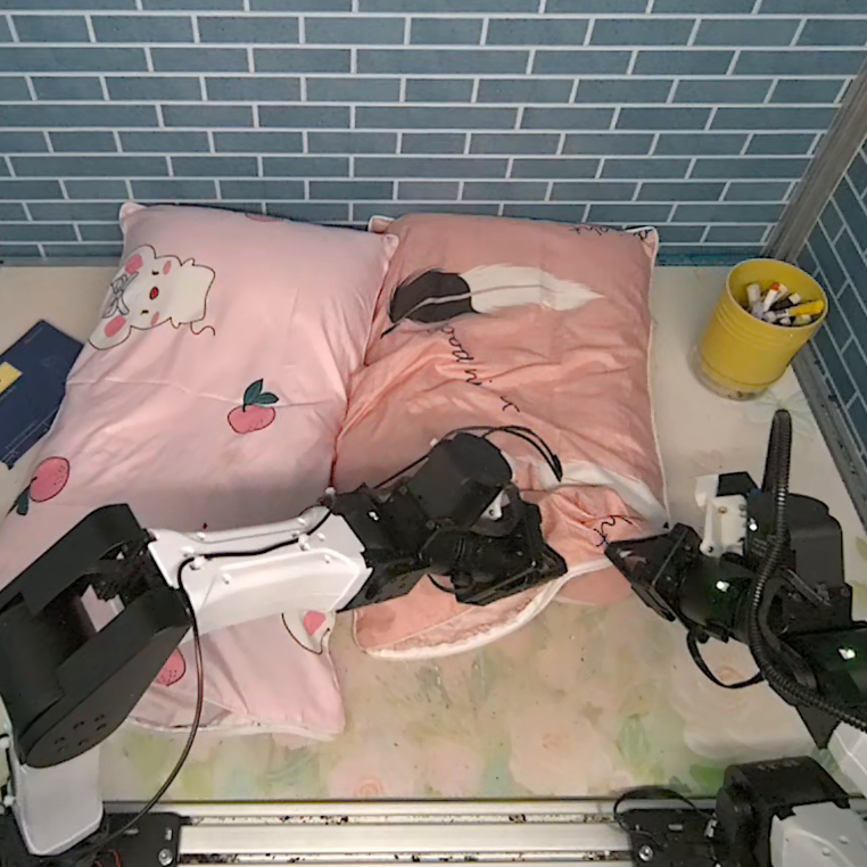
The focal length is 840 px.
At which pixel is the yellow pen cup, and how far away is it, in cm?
(766, 316), 99.0 cm
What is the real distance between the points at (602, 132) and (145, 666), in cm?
90.4
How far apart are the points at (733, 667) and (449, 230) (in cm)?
62.4
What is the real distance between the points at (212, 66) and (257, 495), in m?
0.524
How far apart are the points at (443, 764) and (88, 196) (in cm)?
84.9
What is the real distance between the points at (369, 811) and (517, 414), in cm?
42.8
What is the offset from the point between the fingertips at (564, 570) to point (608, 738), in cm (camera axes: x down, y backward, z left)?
17.2, -2.1, -4.8
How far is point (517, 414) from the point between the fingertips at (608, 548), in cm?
18.7
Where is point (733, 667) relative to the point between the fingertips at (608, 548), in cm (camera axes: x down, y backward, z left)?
13.5, -5.0, -14.5
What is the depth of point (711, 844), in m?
0.748
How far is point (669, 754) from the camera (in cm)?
81.7
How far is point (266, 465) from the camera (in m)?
0.889
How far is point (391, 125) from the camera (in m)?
1.090
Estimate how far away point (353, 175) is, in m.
1.156
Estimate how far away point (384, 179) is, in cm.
115.8
